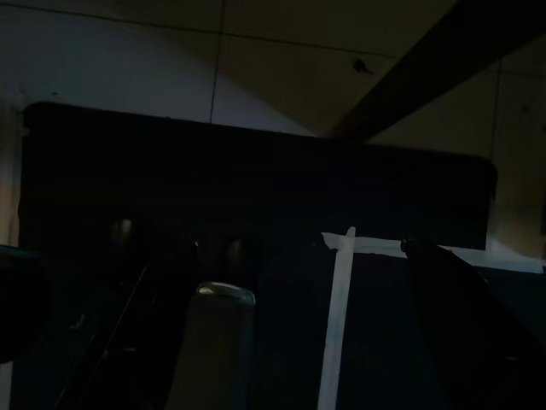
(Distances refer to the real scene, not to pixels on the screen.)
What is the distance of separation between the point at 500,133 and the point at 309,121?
393 millimetres

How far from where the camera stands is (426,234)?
689mm

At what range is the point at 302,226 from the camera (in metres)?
0.672

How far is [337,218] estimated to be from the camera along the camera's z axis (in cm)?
67.6

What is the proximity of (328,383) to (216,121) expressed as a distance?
544 millimetres

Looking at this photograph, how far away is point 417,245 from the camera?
103 mm

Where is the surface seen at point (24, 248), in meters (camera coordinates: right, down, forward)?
(-0.463, 0.088, 0.648)

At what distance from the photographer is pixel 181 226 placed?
66.1 cm

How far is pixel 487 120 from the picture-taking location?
2.314 feet

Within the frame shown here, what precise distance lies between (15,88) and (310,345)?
2.427ft

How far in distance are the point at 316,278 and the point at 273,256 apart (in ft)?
0.307

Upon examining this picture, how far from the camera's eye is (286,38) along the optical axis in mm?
700

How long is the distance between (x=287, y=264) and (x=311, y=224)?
0.090m

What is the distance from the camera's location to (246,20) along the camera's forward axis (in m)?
0.699

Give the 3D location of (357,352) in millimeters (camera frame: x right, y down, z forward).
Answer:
(162, 288, 661)

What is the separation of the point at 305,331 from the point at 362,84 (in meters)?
0.498

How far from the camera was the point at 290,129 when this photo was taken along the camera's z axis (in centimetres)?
68.5

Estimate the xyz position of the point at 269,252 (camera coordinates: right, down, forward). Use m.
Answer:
(-0.006, 0.098, 0.665)
